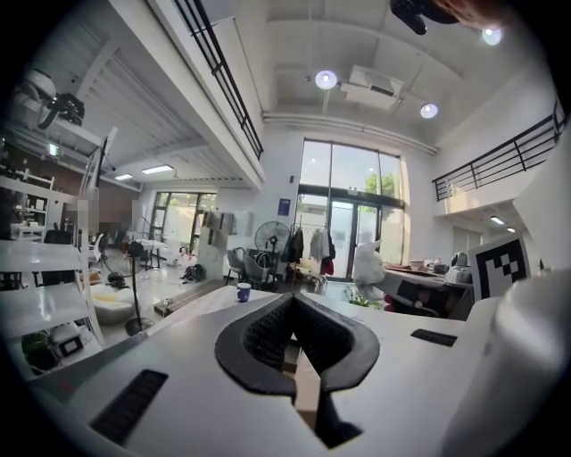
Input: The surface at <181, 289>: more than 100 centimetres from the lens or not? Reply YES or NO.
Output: YES
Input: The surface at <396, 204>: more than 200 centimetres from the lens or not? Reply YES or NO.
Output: YES
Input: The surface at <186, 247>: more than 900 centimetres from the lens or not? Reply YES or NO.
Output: NO
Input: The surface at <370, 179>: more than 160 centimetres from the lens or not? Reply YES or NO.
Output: YES
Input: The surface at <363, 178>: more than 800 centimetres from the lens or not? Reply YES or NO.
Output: NO
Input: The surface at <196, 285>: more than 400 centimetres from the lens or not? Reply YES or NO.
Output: NO
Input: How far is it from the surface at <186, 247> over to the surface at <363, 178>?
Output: 624 centimetres
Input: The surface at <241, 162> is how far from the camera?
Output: 236 centimetres
